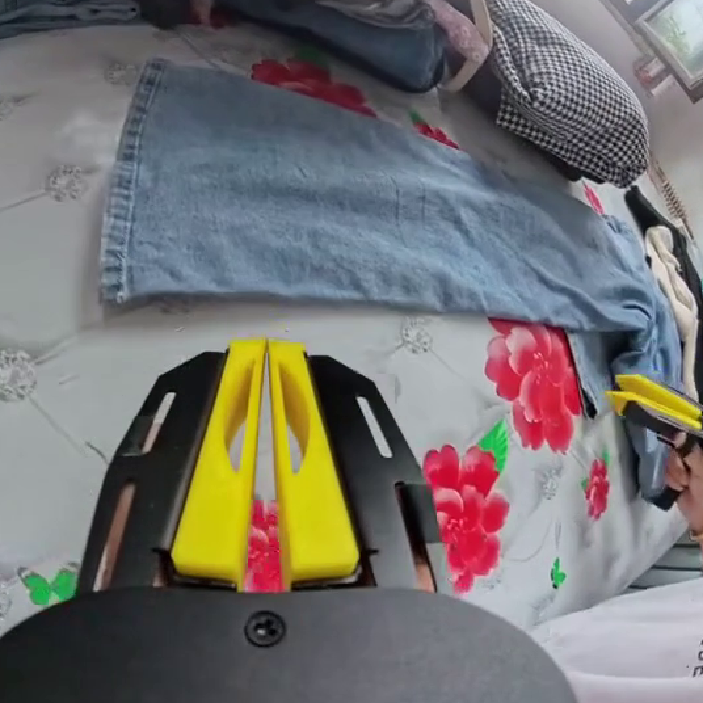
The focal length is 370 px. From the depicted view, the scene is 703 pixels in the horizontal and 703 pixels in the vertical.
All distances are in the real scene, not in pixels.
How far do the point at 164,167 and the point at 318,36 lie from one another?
0.240 metres

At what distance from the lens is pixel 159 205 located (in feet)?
0.750

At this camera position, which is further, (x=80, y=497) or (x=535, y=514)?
(x=535, y=514)

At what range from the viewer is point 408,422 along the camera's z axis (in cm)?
29.0

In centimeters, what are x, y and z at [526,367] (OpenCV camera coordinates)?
(19.0, 1.8, 38.3)

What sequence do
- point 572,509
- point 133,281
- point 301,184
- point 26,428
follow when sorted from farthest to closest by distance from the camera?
point 572,509 → point 301,184 → point 133,281 → point 26,428

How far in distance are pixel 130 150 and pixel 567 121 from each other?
0.520 m

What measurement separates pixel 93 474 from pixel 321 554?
0.182 metres

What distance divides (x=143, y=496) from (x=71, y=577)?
6.86 inches

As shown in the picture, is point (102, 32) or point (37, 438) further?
point (102, 32)

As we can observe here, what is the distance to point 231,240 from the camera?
25.2 centimetres

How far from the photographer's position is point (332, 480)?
7.8 centimetres

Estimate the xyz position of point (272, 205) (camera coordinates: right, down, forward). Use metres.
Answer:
(-0.060, -0.117, 0.276)

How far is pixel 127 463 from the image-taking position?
0.227 feet

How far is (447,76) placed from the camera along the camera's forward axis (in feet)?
1.413

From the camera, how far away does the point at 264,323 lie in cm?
25.0

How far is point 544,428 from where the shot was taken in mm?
379

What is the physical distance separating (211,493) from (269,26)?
18.91 inches

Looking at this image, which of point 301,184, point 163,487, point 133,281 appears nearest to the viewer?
point 163,487

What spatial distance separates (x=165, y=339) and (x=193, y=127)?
0.618 ft

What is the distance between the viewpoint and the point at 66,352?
0.178 m

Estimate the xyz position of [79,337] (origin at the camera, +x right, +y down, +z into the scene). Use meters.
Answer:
(-0.164, -0.008, 0.184)

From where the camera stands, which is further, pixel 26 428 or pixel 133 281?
pixel 133 281
